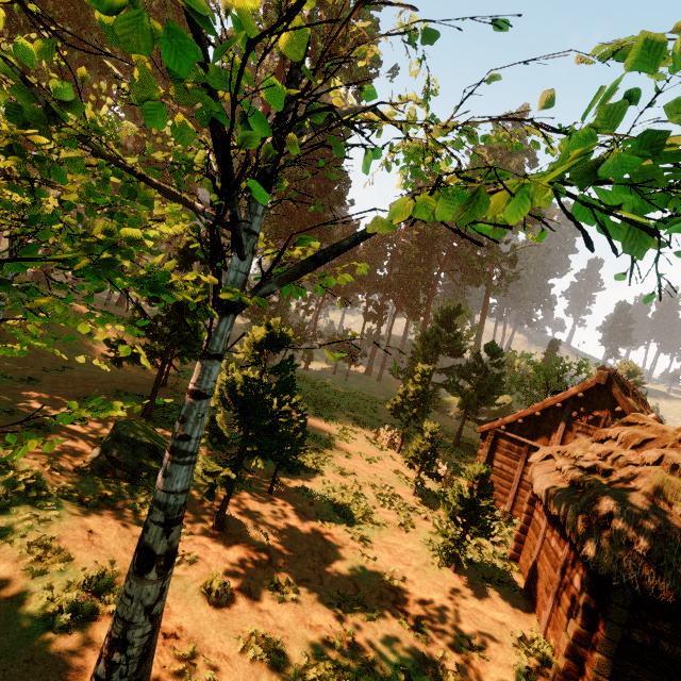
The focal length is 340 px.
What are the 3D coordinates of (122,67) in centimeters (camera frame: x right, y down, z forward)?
(-1923, -2412, 3009)

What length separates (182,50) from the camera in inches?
104

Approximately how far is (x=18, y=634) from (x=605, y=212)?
9.05m

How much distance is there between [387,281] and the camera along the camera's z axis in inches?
2068

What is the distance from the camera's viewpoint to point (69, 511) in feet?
26.7

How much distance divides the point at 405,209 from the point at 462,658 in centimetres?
1027

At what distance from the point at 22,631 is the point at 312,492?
30.2 feet

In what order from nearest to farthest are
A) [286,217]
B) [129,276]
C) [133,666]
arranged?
[129,276], [133,666], [286,217]

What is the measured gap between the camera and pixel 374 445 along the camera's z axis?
22.5 metres

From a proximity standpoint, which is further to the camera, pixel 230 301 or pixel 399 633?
pixel 399 633

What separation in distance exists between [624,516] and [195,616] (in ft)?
29.9

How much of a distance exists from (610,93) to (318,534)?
12179 mm

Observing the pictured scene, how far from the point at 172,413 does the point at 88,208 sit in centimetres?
1631

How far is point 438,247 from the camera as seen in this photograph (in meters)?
57.9

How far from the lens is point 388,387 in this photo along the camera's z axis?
4969cm

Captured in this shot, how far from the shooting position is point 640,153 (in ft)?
11.0

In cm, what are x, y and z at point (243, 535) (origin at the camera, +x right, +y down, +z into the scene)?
(-285, 571, 995)

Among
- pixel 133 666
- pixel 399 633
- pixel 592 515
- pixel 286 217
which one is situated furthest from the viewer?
pixel 286 217

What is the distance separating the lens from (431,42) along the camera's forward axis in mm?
3143

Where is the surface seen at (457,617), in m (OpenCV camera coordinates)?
(3.12, 7.42, 9.12)

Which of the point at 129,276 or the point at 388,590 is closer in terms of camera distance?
the point at 129,276

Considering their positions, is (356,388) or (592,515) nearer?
(592,515)

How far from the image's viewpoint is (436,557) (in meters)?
11.6
